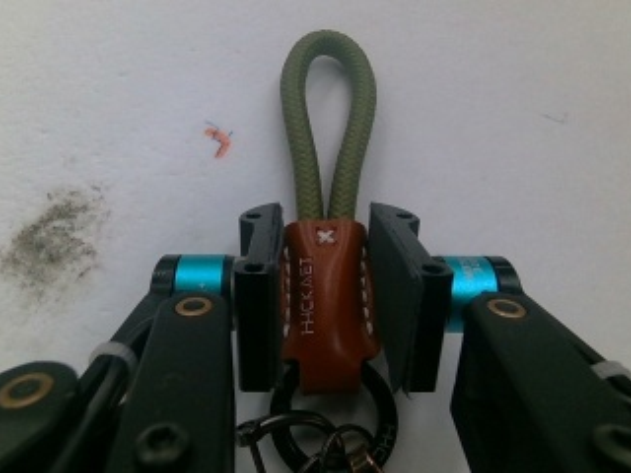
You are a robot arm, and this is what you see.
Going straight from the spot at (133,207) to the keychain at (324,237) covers 6 cm.
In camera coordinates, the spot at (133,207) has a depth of 12 cm.
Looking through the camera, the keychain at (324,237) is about 10 cm away.
